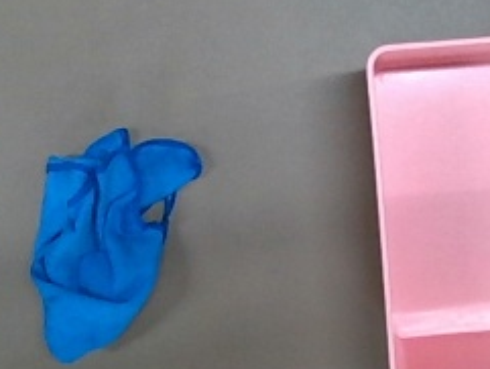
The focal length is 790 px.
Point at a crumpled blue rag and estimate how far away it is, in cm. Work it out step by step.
Position in the image: (111, 241)
Edge pixels: (50, 349), (134, 143)
Span in the image = √((134 − 50)² + (349 − 143)²) = 222 px
True span ≈ 16.9 cm
Depth = focal length × true span ÷ span in the image = 790 × 16.9 ÷ 222 = 60.1 cm
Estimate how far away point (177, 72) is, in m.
0.603
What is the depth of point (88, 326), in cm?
59.7
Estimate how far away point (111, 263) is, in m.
0.591
